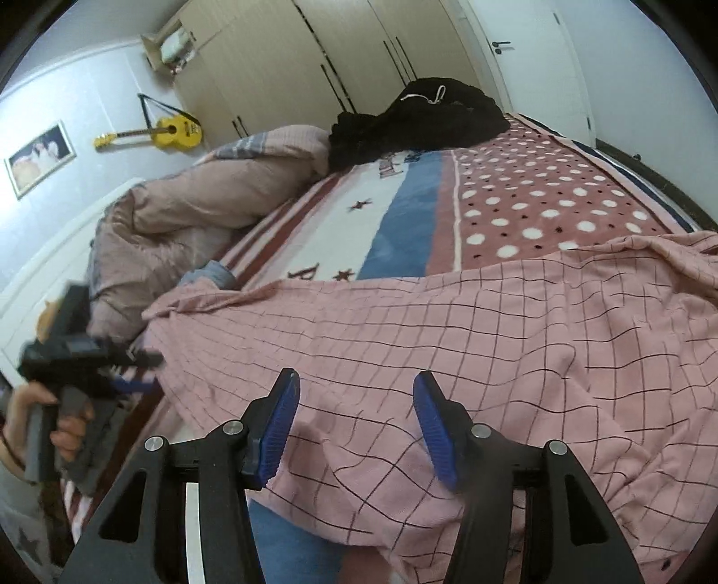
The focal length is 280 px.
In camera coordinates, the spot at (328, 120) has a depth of 154.1cm.
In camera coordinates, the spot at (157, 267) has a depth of 62.4cm.
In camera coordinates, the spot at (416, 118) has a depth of 58.3cm.
